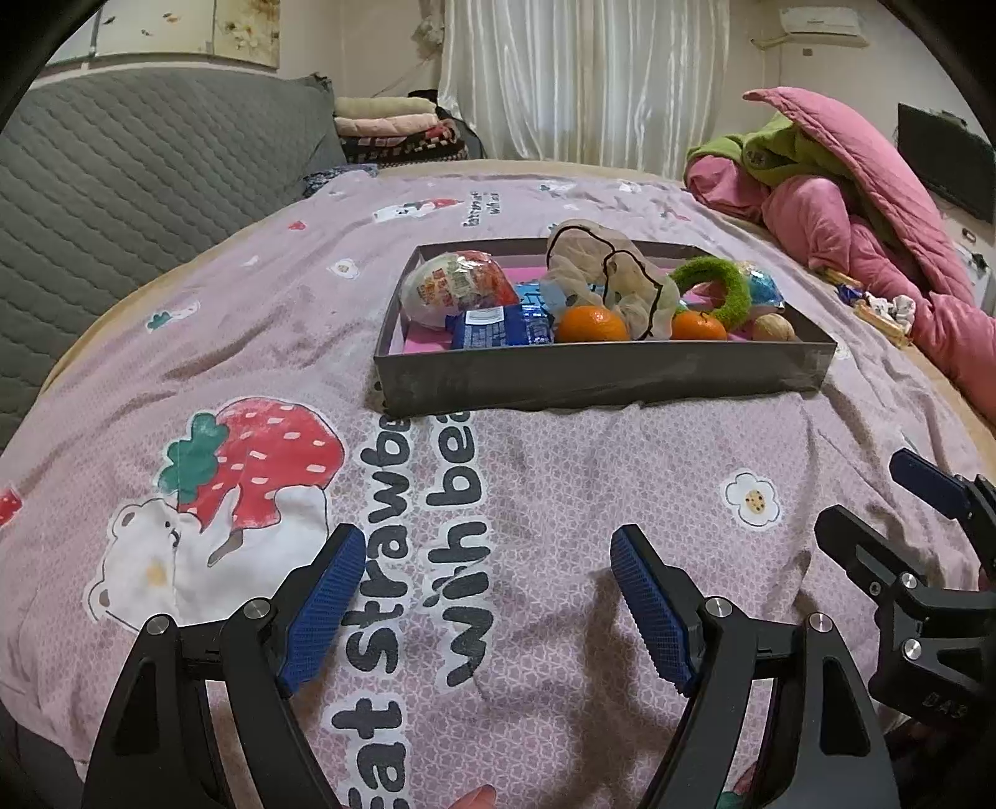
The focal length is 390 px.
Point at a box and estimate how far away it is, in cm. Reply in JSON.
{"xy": [568, 374], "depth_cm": 18.2}
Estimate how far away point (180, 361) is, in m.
0.24
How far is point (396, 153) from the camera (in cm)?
149.8
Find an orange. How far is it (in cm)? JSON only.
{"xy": [582, 324], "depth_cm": 18.5}
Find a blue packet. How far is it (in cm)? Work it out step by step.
Pixel: (523, 324)
Edge pixels: (451, 329), (549, 322)
Apparent size = sqrt((549 - 451)^2 + (329 - 322)^2) = 98 px
Actual size ≈ 5.3 cm
Distance from the camera = focal length * actual size / apparent size = 390 * 5.3 / 98 = 21.1 cm
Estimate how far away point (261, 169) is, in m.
0.78
